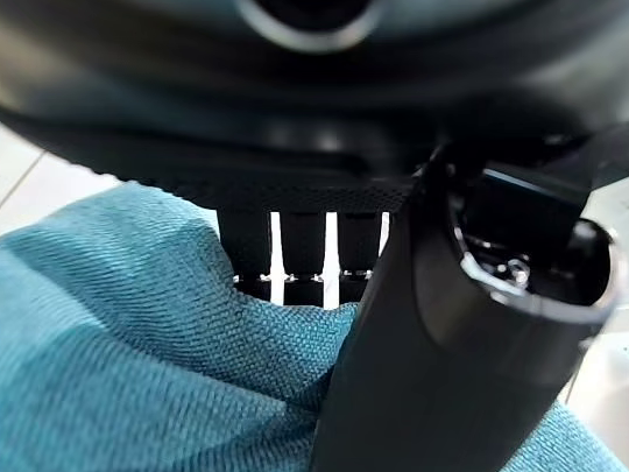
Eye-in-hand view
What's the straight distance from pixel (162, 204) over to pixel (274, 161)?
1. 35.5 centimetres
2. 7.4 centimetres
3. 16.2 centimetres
2
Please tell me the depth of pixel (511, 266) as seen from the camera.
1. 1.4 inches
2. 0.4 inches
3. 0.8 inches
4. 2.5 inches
4
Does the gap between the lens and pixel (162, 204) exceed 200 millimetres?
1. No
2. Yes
1
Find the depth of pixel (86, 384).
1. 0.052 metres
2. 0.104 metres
2
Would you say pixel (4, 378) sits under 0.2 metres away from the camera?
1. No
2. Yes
2
